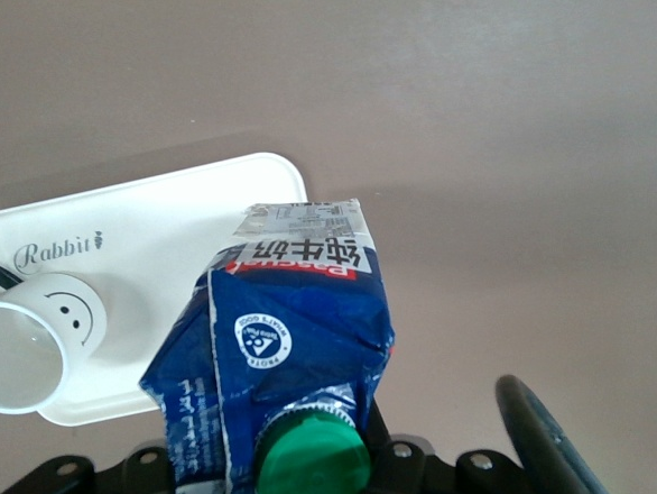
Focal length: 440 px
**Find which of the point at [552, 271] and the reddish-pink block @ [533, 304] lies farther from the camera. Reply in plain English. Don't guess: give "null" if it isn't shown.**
null

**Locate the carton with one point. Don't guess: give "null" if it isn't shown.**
[294, 330]

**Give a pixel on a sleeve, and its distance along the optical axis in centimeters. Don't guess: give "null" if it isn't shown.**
null

